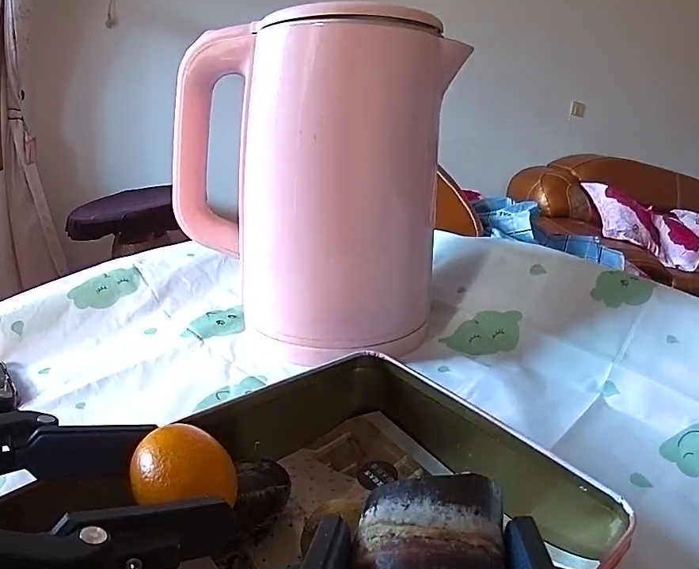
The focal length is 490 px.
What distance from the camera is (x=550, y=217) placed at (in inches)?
89.61

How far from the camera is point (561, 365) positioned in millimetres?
303

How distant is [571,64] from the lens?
95.90 inches

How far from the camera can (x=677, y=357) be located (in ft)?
0.889

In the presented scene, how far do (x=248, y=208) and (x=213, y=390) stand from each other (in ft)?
0.393

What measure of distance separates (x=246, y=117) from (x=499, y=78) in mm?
2484

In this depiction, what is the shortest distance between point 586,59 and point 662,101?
0.679 meters

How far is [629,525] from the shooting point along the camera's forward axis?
12.4 centimetres

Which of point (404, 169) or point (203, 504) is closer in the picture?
point (203, 504)

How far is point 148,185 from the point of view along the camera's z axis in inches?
87.66

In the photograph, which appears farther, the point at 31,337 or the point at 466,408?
the point at 31,337

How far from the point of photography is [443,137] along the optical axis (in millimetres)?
2468

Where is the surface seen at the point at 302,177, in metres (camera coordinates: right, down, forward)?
(-0.029, -0.064, 0.285)

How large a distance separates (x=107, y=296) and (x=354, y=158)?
242mm

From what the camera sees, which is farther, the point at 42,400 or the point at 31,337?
the point at 31,337

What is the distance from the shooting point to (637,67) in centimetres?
249.1

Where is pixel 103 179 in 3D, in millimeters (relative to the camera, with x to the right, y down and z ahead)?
(-1211, -576, 2155)
